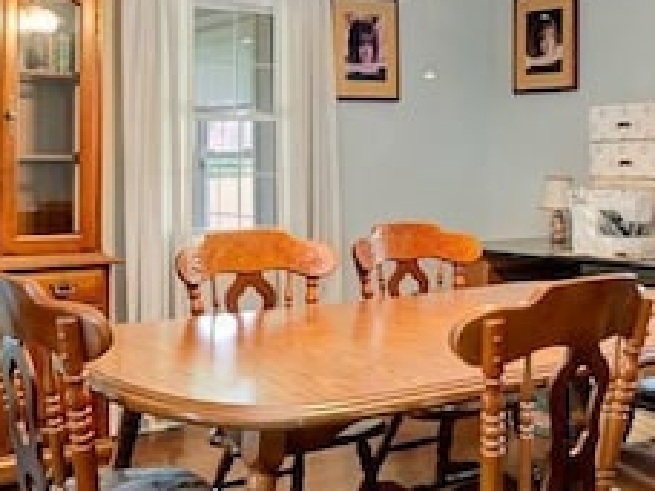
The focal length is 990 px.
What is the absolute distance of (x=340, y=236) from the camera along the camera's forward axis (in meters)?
5.00

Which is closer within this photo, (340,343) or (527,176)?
(340,343)

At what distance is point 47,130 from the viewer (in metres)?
3.83

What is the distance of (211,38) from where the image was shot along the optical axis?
467 centimetres

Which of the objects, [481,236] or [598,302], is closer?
[598,302]

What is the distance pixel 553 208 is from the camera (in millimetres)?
4999

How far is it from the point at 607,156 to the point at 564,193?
1.22 ft

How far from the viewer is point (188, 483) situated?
2.22 meters

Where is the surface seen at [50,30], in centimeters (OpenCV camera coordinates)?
(-106, -83, 380)

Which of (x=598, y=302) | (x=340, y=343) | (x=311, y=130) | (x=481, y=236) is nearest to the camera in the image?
(x=598, y=302)

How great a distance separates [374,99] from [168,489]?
3352mm

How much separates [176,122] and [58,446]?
2714mm

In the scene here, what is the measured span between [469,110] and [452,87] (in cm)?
18

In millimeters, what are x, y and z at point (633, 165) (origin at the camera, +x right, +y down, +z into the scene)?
(1434, -380, 4562)

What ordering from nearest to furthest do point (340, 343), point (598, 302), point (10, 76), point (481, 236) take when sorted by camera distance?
point (598, 302) < point (340, 343) < point (10, 76) < point (481, 236)

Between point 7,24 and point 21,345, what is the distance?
2.12 m

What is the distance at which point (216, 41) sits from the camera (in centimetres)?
469

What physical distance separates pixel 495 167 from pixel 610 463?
3873 mm

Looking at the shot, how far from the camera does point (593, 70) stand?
511 centimetres

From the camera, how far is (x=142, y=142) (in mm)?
4316

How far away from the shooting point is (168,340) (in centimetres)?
240

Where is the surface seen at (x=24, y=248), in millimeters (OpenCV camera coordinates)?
(-1117, 4, 3736)

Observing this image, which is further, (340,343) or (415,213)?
(415,213)
